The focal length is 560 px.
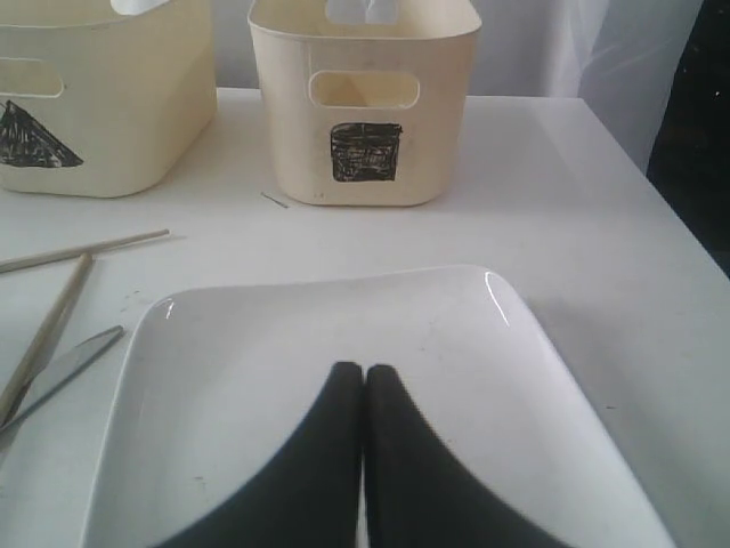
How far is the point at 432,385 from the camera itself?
332 mm

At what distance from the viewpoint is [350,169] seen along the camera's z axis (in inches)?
18.22

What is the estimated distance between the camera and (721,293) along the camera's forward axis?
0.408 meters

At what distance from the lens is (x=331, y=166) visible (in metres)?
0.461

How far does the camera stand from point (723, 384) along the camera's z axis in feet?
1.118

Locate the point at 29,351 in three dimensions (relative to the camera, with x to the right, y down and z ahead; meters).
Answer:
(-0.205, 0.062, 0.349)

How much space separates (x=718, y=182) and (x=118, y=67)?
7.136ft

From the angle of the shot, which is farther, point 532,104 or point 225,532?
point 532,104

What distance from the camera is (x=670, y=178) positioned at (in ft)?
6.730

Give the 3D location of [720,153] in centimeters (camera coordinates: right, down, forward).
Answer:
(138.9, -37.4, 220.8)

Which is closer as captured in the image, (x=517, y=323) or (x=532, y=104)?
(x=517, y=323)

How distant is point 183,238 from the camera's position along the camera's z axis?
45.5 cm

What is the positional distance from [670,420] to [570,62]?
1.879ft

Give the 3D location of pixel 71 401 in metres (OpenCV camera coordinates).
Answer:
(-0.165, 0.086, 0.322)

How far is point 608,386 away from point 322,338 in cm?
17.6

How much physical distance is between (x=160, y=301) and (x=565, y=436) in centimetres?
25.7

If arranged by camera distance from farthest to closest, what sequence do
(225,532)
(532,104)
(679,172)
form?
(679,172)
(532,104)
(225,532)

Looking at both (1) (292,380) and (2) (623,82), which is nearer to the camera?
(1) (292,380)

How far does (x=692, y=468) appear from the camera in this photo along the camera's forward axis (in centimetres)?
29.5

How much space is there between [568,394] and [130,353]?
0.255m

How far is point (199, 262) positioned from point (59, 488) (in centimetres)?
18.6

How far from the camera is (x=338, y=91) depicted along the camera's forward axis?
62.8 cm

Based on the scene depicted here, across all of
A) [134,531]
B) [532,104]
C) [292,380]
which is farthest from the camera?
[532,104]
